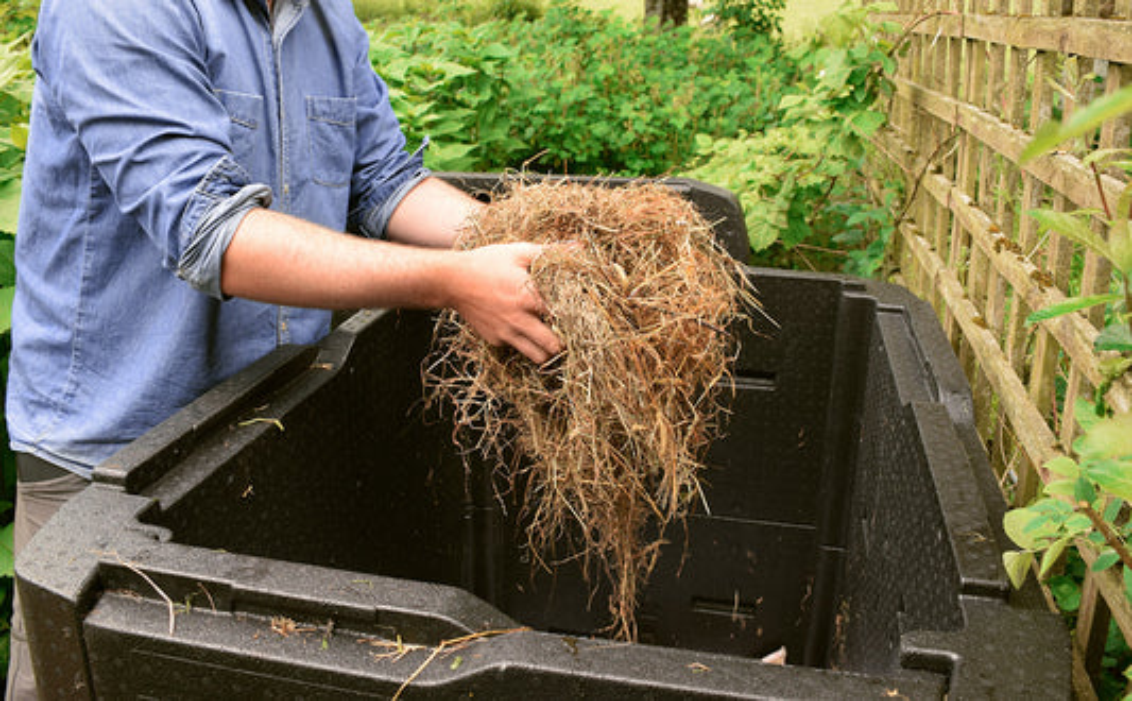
| the dry straw seen at (608, 372) width across (m) | 0.32 |
| the shirt cuff seen at (217, 238) camera depth (m) | 1.51 |
| estimated 3D distance, the shirt cuff seen at (217, 238) to the dry straw seen at (608, 372) (m) | 0.41 |
| longest extent of the dry straw seen at (608, 372) (m) | 0.47 |
